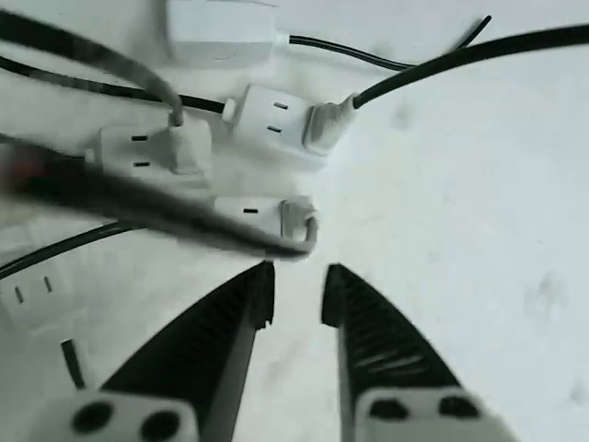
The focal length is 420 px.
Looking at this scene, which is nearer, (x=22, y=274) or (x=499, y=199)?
(x=22, y=274)

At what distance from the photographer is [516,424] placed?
8.57 inches

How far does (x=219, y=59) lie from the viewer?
204 millimetres

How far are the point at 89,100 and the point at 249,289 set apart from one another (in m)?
0.143

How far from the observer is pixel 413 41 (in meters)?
0.230

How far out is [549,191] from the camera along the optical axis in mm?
234

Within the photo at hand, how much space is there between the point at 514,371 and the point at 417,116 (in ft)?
0.474

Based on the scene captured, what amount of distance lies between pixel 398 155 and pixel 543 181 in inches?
3.34

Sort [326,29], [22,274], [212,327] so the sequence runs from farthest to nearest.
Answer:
[326,29] > [22,274] > [212,327]

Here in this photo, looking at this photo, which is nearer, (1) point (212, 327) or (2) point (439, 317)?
(1) point (212, 327)

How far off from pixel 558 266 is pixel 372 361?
0.192 m

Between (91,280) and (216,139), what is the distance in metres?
0.089

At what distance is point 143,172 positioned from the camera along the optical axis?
0.189m

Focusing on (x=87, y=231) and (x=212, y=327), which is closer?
(x=212, y=327)

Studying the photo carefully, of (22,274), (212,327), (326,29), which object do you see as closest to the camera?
(212,327)

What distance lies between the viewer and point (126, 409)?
0.073 m

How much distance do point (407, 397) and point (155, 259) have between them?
0.152m

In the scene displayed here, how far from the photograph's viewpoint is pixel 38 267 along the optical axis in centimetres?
19.4

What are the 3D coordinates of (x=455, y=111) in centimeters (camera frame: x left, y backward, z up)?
(-9.1, -23.0, 5.7)

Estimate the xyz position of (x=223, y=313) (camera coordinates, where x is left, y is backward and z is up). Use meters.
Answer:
(0.017, -0.106, -0.025)

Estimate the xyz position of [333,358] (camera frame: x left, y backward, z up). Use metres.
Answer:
(-0.022, -0.208, -0.071)

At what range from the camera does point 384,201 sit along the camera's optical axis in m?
0.220

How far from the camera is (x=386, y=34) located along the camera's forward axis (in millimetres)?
228
